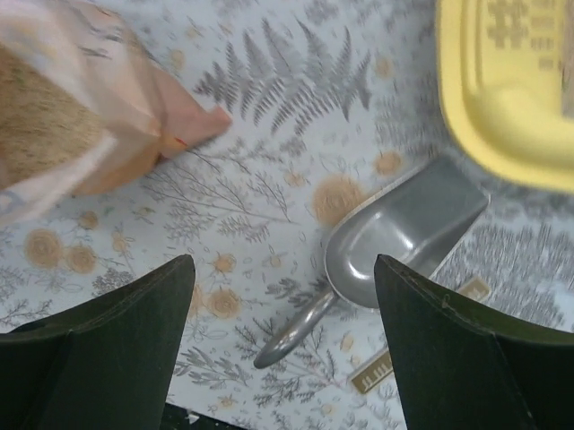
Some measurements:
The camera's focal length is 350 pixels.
Operator: right or left: where does the silver scoop seen at (413,221) have to go to get to the bag seen at (76,45)?
Robot: left
Operator: Would the small ruler seen at (373,372) remain out of reach after the fingertips travel 0.09 m straight toward it?
Robot: yes
Operator: Benchmarked against the bag seen at (76,45), is the silver scoop seen at (413,221) farther or closer from the viewer's standpoint?
Robot: farther
Operator: Starting at the bag seen at (76,45) in the picture, would you move down or up to reach the silver scoop seen at (413,221)?
Robot: down
